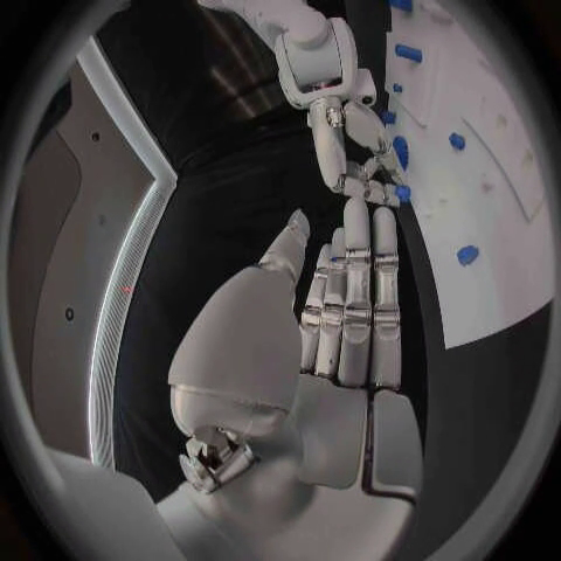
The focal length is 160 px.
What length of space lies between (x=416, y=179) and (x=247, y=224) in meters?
0.826

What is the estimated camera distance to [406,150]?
0.552ft

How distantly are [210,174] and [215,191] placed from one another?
26.7 cm

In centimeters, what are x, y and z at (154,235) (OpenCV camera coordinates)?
(-107.8, -30.8, 106.8)

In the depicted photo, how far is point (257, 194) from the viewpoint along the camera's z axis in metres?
0.956

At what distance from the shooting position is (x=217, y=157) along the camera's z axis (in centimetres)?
130.9

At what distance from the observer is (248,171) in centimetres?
108.8

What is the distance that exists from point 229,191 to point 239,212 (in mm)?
238

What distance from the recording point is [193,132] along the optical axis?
105.6 cm

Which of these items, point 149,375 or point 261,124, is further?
point 261,124

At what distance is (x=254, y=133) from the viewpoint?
117.9cm

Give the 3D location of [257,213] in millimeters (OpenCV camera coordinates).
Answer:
(-146, -315, 892)

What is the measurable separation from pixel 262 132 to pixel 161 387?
165.1 cm

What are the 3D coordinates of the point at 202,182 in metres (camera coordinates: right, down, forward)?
(-0.699, -0.687, 1.194)

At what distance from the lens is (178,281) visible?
831mm

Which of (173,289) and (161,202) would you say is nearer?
(173,289)

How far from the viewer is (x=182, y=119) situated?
0.931 meters

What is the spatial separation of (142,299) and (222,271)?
683 mm

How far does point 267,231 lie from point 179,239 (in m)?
0.664

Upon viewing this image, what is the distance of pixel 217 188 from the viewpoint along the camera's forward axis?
3.599ft

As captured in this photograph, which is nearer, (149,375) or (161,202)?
(149,375)
